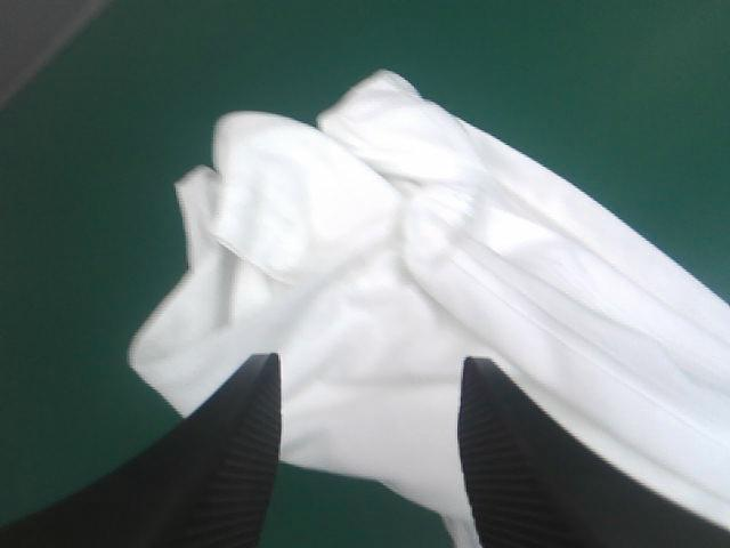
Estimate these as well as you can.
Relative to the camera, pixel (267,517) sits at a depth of 11.0 in.
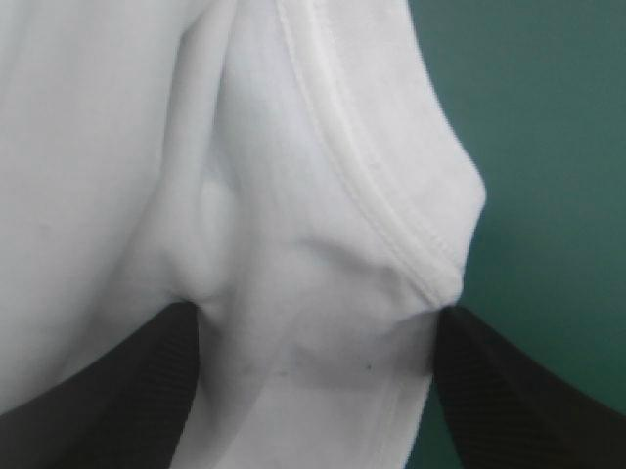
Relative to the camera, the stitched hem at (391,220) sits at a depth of 4.4 in.
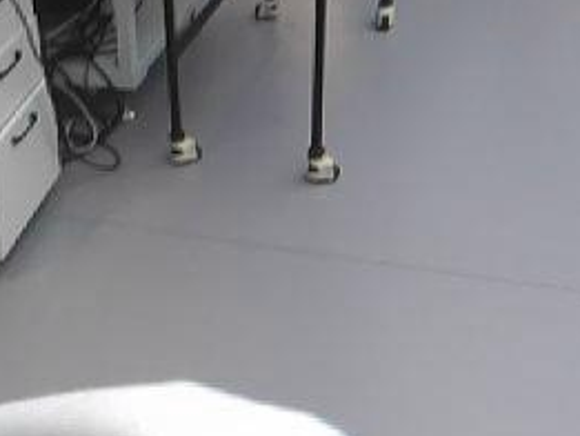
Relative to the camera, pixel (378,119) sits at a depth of 117.1 in.
